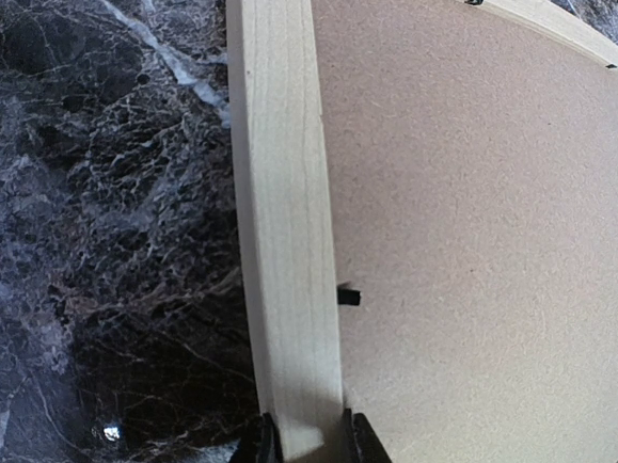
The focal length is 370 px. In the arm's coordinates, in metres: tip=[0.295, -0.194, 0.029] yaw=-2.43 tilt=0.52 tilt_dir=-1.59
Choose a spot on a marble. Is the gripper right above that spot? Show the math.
Marble: at (111, 381)
Going straight down, the gripper lands at: (309, 430)
Gap right in the image: about -0.053 m
Gap up in the image: about 0.013 m
Image right, in the arm's axes = (cos(yaw), sin(yaw)) = (cos(-2.43), sin(-2.43)) = (-0.757, -0.653)
Image up, in the arm's axes = (-sin(yaw), cos(yaw)) = (0.653, -0.757)
Move = gap right * image right + gap up * image up = -0.053 * (-0.757, -0.653) + 0.013 * (0.653, -0.757) = (0.049, 0.025) m
Target = tip + move = (0.295, -0.194) + (0.049, 0.025) = (0.344, -0.169) m
Distance to move = sqrt(0.049^2 + 0.025^2) = 0.055 m
Lined up (within 0.02 m)? 0.055 >= 0.02, so no
